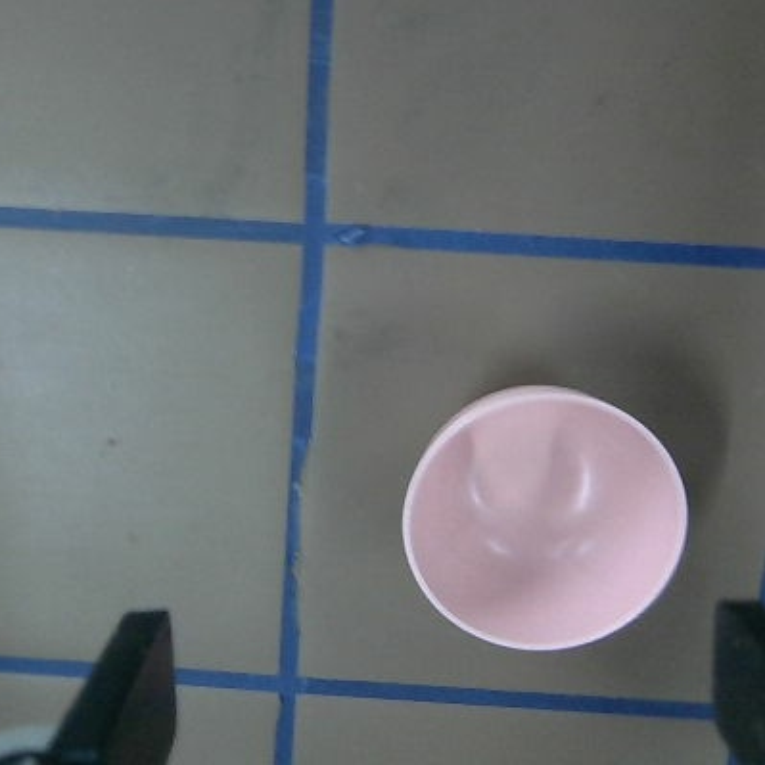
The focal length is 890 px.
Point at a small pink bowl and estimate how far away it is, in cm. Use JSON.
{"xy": [545, 514], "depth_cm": 43.2}
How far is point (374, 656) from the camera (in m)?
0.457
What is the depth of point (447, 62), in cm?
38.8
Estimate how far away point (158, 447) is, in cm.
43.3
